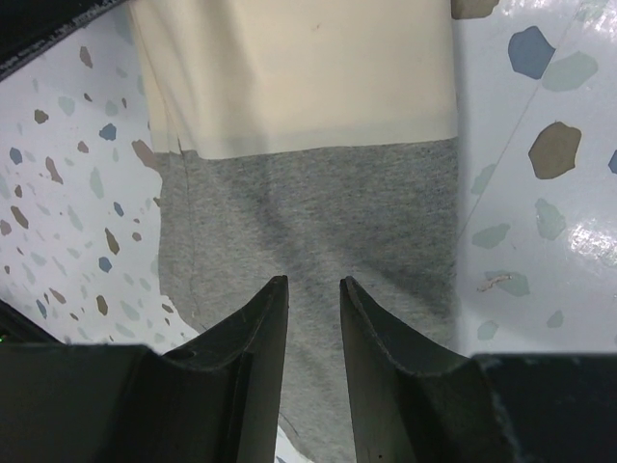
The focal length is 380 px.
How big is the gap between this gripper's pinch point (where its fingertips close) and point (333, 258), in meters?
0.03

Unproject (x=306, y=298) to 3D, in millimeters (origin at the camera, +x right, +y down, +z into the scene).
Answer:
(-5, 32, 200)

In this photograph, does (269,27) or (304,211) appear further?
(304,211)

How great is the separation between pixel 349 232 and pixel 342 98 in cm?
5.7

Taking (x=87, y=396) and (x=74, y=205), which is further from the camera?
(x=74, y=205)

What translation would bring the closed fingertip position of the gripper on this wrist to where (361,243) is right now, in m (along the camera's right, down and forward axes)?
(0.021, -0.015, 0.020)

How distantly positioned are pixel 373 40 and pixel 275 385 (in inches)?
4.81

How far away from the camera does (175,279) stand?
0.24m

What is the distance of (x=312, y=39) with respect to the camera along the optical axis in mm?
146

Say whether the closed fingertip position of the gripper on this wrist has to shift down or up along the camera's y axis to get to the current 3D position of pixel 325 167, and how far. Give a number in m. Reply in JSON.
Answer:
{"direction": "up", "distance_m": 0.048}

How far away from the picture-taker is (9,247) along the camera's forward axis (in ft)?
1.09

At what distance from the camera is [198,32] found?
165 mm

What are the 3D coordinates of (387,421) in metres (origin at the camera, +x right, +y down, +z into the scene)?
(0.010, 0.027, 0.055)

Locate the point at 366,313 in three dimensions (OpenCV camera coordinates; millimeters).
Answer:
(14, 21, 102)

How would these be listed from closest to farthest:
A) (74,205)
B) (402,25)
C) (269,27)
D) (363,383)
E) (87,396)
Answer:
(87,396) → (363,383) → (402,25) → (269,27) → (74,205)

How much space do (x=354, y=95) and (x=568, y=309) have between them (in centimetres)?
11.7

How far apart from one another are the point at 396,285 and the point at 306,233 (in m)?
0.05

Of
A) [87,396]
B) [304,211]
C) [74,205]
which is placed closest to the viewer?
[87,396]

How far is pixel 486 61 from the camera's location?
0.12 meters

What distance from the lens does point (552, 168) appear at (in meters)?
0.13

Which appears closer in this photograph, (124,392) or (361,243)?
(124,392)

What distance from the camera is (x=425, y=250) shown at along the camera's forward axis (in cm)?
15.3

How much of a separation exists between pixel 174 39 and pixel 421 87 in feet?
0.37

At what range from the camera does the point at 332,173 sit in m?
0.16

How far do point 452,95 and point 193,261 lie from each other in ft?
0.54

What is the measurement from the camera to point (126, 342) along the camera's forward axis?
1.003 ft

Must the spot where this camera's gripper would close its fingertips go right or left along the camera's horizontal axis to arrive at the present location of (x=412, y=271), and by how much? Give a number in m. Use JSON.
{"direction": "right", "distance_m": 0.042}
